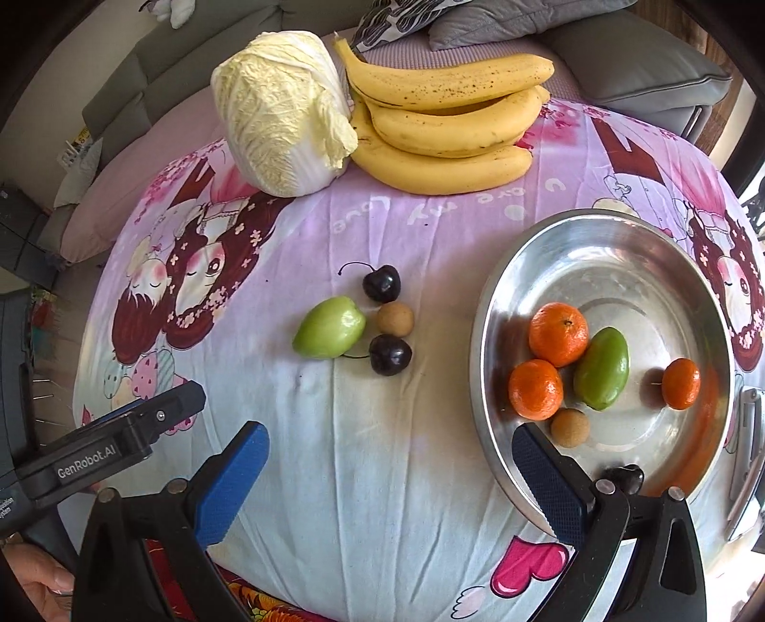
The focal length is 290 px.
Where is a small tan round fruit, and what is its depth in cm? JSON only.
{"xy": [394, 316], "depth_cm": 19.8}
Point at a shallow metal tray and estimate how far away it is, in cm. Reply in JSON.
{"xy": [601, 262], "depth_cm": 18.5}
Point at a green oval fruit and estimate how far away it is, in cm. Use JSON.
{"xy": [601, 374], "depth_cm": 14.3}
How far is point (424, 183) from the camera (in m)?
0.227
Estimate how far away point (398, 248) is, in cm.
22.9
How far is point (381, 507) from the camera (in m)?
0.177
